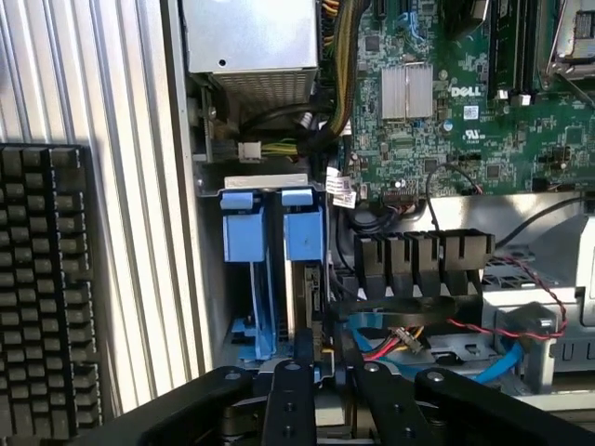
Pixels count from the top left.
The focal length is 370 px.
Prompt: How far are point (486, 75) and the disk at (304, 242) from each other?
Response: Best guess: 24.6 centimetres.

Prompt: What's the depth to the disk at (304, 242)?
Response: Estimated at 20.3 centimetres.

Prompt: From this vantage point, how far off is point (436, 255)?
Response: Close to 27.2 centimetres.

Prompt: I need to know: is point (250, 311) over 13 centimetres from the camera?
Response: Yes

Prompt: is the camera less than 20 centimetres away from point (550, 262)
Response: No

